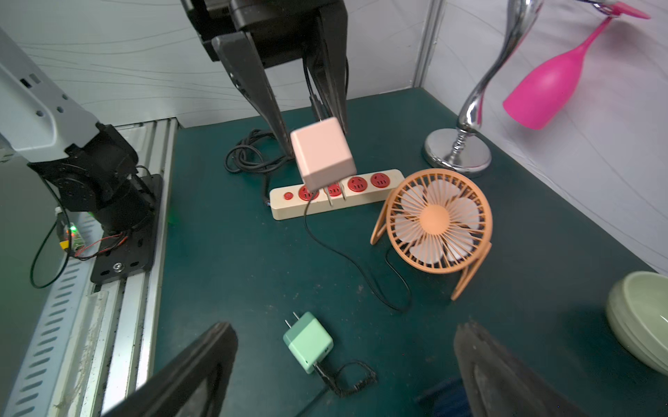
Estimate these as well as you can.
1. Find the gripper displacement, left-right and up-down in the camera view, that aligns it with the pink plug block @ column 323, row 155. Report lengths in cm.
Left 1.6 centimetres and up 4.6 centimetres
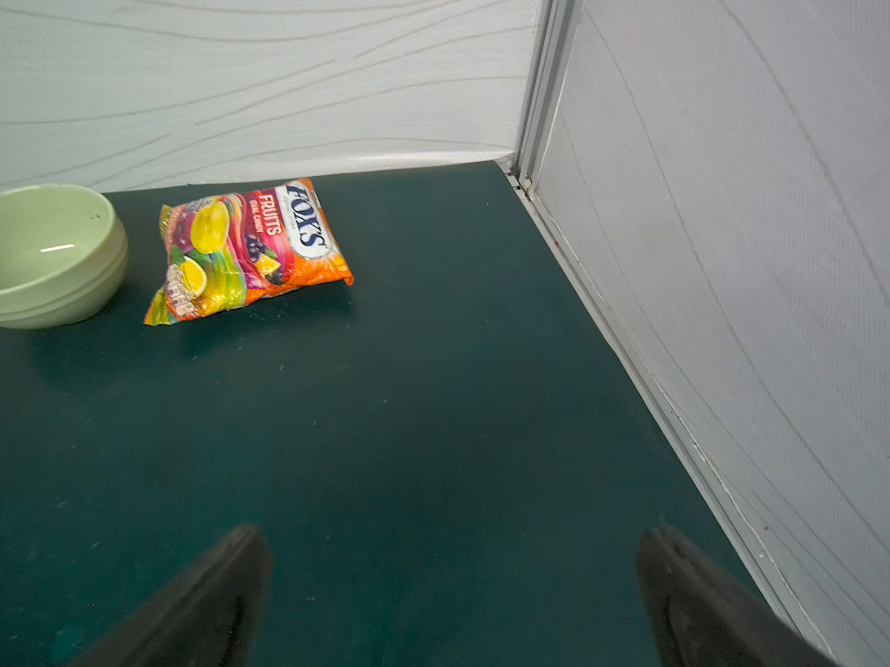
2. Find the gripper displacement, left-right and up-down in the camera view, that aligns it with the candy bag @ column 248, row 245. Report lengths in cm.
Left 17.0 centimetres and up 0.0 centimetres
